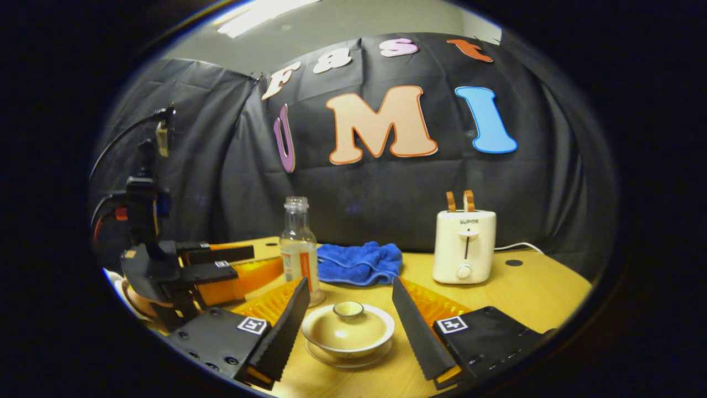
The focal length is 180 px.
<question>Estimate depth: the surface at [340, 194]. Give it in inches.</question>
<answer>26.4 in.</answer>
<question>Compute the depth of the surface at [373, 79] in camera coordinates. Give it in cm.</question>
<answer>57.9 cm.</answer>
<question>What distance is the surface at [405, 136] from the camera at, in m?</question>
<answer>0.552 m.</answer>
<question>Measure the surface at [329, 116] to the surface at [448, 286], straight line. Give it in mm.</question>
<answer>762 mm.</answer>
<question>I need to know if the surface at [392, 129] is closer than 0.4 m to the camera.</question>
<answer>No.</answer>
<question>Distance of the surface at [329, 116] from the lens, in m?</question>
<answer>0.650 m.</answer>
